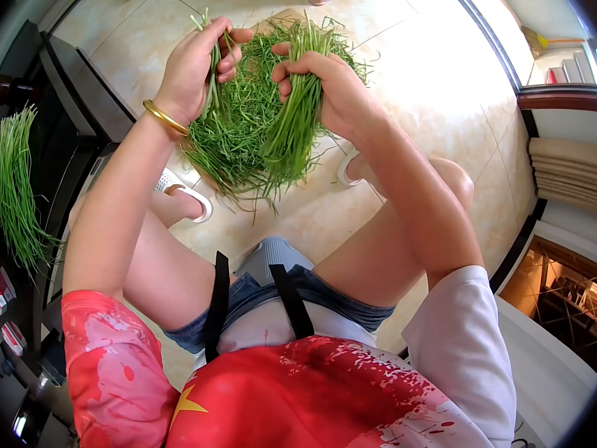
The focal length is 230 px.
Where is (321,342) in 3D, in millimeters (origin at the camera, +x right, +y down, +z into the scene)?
(27, 139, 242)

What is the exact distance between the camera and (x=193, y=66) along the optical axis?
154 mm

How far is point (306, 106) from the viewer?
8.92 inches

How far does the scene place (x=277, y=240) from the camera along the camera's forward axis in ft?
2.38

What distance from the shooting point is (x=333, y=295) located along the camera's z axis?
397 millimetres

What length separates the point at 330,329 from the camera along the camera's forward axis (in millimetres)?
335

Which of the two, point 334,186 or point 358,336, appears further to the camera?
point 334,186

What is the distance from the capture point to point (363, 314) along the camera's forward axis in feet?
1.24

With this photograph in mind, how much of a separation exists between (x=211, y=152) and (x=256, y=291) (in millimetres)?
422

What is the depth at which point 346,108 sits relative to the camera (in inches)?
7.77

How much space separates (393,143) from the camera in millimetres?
206

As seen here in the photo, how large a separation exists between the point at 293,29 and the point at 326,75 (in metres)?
0.63

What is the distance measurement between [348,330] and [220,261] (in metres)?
0.27

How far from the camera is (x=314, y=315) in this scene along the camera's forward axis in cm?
34.5

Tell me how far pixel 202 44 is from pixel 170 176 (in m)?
0.53

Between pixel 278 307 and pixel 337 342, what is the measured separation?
0.460 feet

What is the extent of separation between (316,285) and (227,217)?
399 millimetres

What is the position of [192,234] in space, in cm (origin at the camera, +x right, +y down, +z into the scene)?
(-34.2, 3.7, 68.7)

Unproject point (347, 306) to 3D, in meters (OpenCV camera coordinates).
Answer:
(0.087, 0.146, 0.383)
